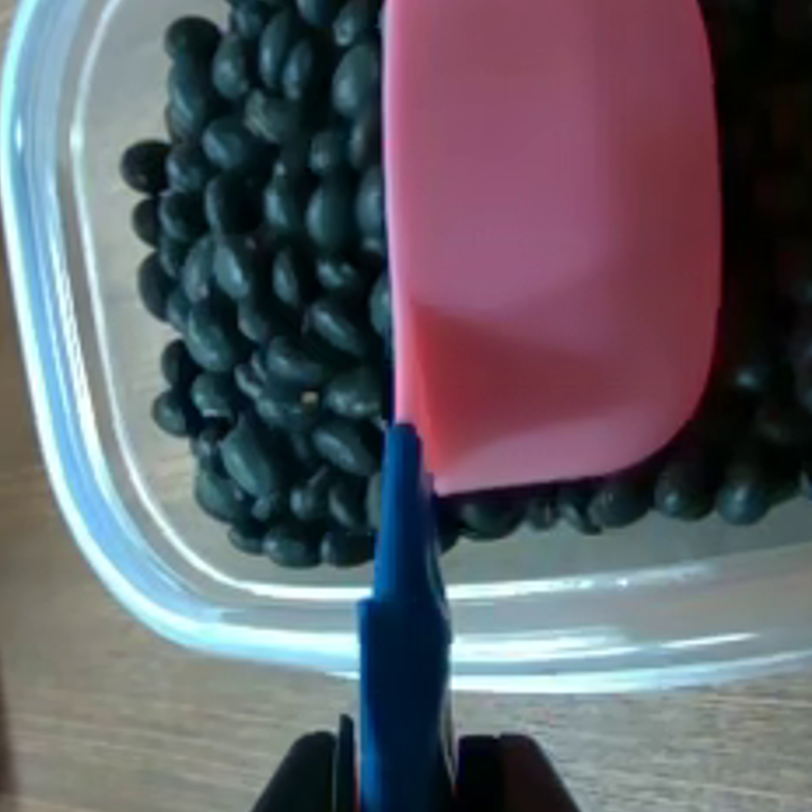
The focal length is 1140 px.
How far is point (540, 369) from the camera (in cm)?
12.3
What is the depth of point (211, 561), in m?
0.172
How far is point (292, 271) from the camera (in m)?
0.157
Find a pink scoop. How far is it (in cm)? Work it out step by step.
Position in the image: (551, 99)
Edge pixels: (389, 198), (718, 189)
Apparent size = sqrt((718 - 389)**2 + (198 - 189)**2) = 329 px
True size ~ 3.6 cm
Depth = focal length * true size / apparent size = 1140 * 3.6 / 329 = 12.5 cm
